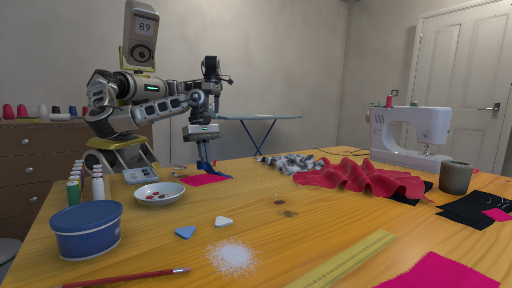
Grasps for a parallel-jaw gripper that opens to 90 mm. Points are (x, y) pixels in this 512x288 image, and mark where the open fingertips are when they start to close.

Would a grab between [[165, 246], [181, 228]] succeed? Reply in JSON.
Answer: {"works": false, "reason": "slips"}

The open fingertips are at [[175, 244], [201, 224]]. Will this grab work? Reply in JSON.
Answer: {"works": true}

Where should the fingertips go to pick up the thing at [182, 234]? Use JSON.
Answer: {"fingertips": [[169, 235], [202, 231]]}

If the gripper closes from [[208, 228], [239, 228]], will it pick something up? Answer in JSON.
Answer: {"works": false, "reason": "slips"}

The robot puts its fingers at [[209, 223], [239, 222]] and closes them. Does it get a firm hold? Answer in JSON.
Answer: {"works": true}

